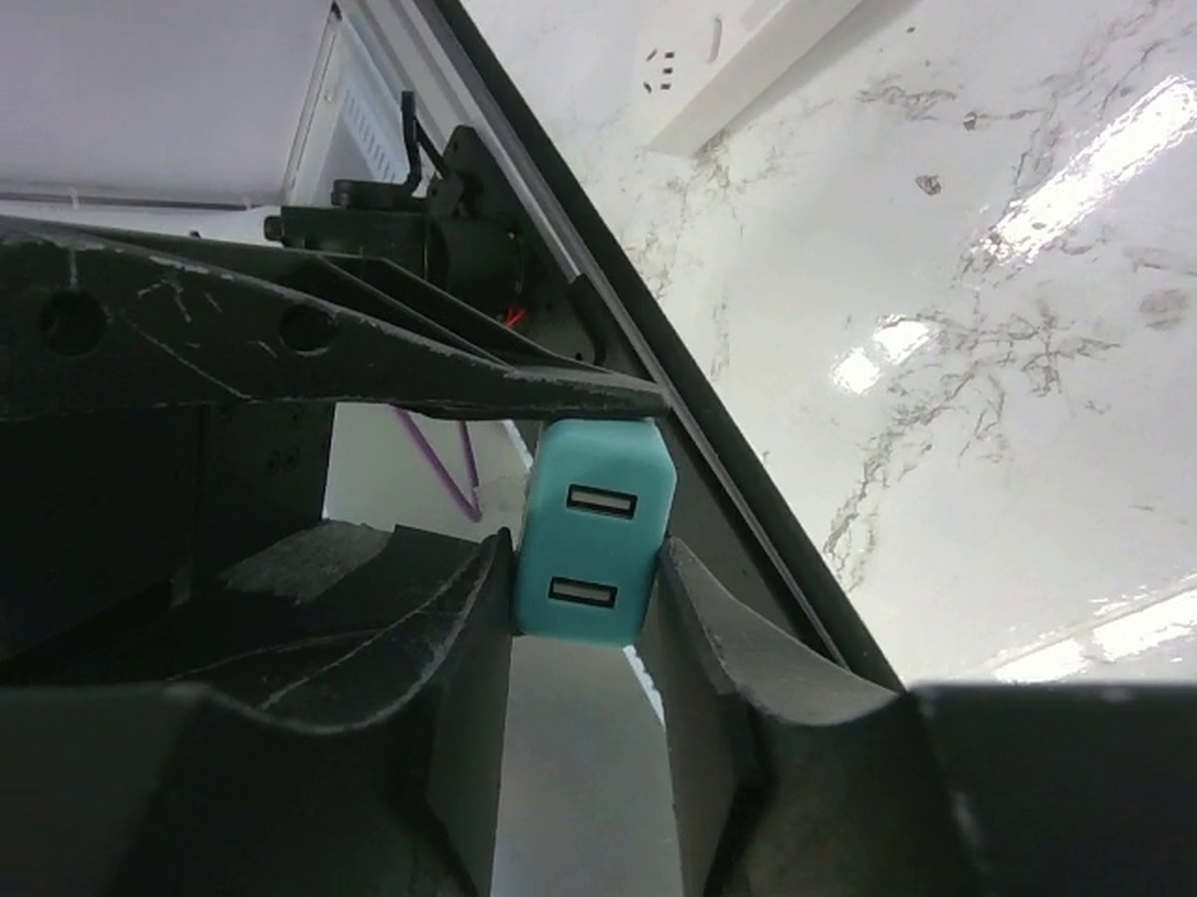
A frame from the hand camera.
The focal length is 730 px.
Which wording, farther from or closer to, turns 'the teal charger at (605, 475) is ___ the lens than the white power strip at (713, 55)' into a correct statement?
Answer:
closer to
Suppose both were swapped for identical balls at the same spots. Which ball would appear tinier, the white power strip at (713, 55) or the teal charger at (605, 475)?
Answer:
the white power strip
